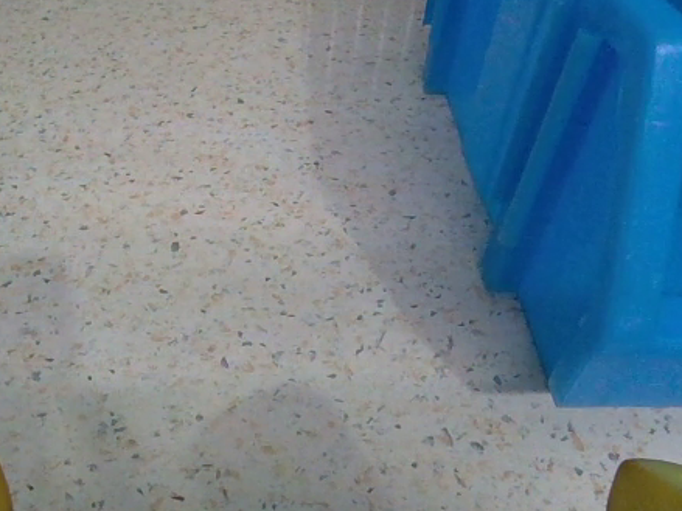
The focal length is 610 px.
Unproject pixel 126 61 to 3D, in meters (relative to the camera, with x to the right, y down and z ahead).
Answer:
(-0.117, -0.106, 0.323)

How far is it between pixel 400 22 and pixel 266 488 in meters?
0.305

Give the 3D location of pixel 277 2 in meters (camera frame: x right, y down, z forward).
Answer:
(-0.041, -0.162, 0.388)

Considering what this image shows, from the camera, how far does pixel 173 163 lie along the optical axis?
265mm

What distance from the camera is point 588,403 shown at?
0.553 ft

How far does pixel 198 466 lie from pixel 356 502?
0.046 metres

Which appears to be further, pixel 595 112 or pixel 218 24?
pixel 218 24

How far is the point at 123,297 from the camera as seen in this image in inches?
8.28

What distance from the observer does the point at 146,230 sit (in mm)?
234

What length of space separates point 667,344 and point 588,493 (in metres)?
0.055

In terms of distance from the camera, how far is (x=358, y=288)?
0.224 metres

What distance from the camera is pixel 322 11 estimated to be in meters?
0.383

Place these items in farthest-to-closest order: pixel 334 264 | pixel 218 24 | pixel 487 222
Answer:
1. pixel 218 24
2. pixel 487 222
3. pixel 334 264

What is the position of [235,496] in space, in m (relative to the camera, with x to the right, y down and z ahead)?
(-0.030, 0.067, 0.166)

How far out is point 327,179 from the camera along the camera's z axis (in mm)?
266

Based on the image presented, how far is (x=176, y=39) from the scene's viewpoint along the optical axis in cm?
34.3

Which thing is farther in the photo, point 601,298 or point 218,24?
point 218,24

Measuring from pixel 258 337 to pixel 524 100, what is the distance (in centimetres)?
11.3

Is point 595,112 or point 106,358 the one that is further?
point 106,358

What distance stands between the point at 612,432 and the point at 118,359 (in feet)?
0.521

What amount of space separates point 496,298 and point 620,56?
10.4cm

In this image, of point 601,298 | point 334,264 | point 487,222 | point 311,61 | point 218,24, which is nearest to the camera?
point 601,298

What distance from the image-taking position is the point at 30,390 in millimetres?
181
